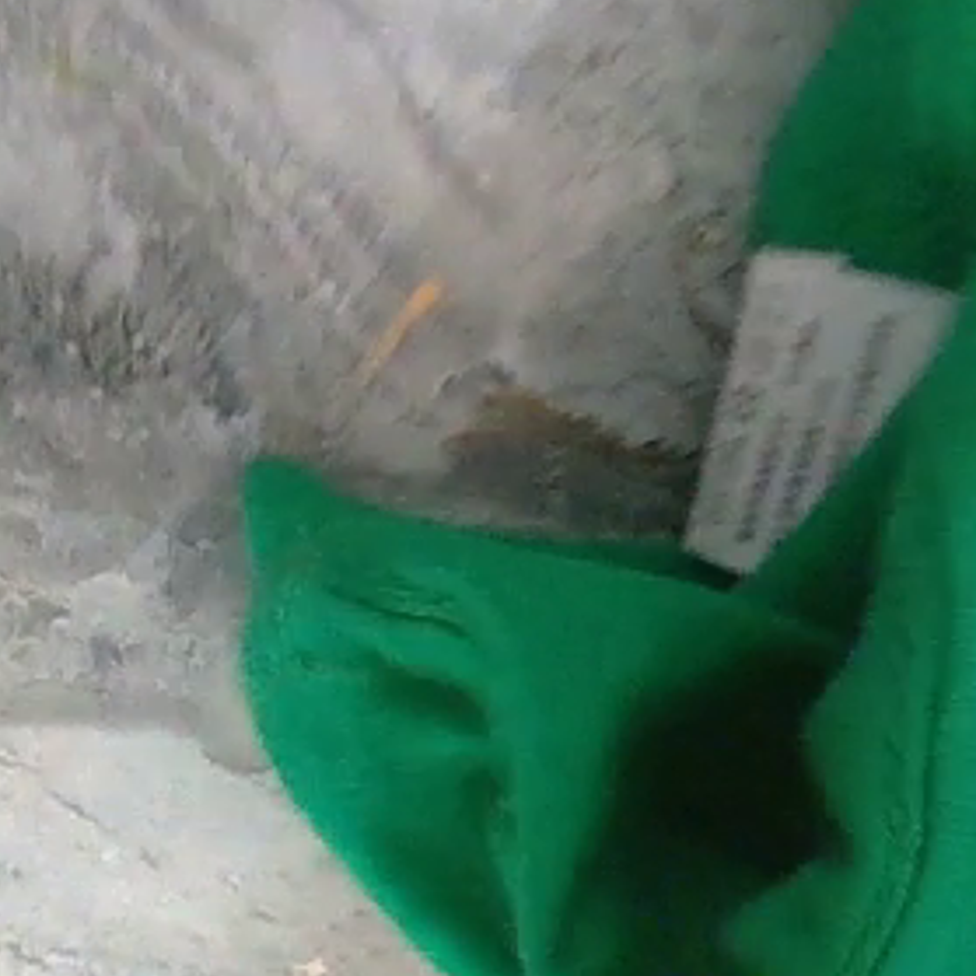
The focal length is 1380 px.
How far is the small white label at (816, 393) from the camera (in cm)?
13.4
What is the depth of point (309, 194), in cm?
13.4
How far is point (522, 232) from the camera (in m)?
0.139
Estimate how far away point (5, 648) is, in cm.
13.6
